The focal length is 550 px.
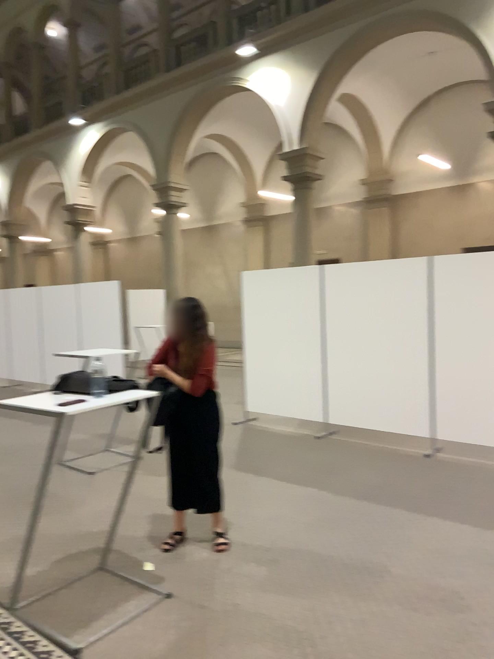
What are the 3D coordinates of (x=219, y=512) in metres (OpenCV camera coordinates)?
(-0.18, 1.22, 3.54)

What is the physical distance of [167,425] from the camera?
3.37 meters

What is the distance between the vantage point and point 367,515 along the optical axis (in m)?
3.87

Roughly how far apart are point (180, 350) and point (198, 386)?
0.85 ft

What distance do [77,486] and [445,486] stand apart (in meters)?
3.01

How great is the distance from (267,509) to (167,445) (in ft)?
3.39

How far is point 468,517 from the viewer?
3797 mm

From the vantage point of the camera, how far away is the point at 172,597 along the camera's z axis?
2.88 meters

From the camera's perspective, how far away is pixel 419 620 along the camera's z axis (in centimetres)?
263

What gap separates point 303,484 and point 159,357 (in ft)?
5.96

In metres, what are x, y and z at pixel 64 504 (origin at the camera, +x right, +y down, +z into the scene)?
(-1.39, 1.39, 4.20)

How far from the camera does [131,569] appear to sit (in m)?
3.18

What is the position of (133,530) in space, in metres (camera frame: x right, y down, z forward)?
(-0.76, 1.41, 3.73)

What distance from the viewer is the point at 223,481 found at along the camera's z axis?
4625 millimetres

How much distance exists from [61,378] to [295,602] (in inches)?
67.1

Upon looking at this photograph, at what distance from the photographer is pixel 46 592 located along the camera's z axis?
296 cm

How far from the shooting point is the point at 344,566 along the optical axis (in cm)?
316
